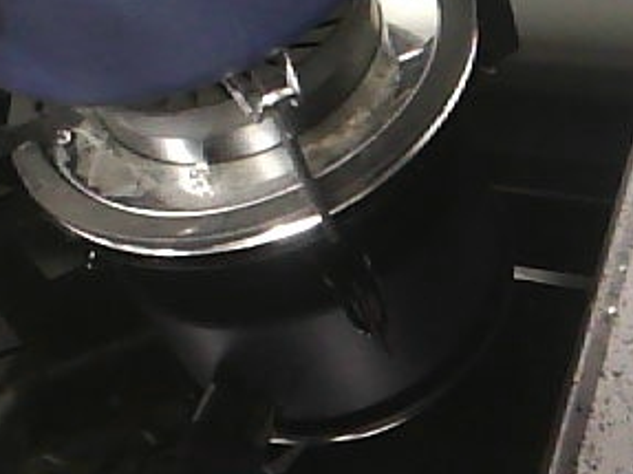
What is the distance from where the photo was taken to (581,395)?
0.297 m

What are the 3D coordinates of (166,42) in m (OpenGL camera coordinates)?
(-0.041, 0.053, -0.296)

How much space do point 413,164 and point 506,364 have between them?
0.082 m

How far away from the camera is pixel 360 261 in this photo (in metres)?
0.342

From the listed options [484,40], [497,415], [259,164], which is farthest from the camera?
[484,40]

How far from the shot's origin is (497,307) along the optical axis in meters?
0.318

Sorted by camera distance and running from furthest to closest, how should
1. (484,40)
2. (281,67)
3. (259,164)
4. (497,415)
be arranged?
(484,40) > (259,164) > (281,67) > (497,415)

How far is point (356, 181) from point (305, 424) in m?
0.082

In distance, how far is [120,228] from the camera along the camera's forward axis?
36.5 centimetres

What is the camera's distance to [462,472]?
0.290m

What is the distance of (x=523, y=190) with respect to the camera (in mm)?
342

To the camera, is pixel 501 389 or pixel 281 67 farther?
pixel 281 67

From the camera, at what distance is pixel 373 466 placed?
0.298 metres

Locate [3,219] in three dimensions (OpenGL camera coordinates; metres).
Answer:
(-0.113, 0.007, -0.398)

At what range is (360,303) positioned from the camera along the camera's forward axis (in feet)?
1.090

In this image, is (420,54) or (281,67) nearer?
(281,67)

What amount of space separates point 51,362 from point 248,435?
0.076 metres

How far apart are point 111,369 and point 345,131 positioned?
0.351 feet

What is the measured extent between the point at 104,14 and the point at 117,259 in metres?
0.106

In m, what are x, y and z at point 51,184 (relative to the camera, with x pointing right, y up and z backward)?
(-0.093, 0.019, -0.386)

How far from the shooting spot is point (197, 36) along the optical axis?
296 millimetres

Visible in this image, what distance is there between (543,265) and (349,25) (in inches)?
4.15
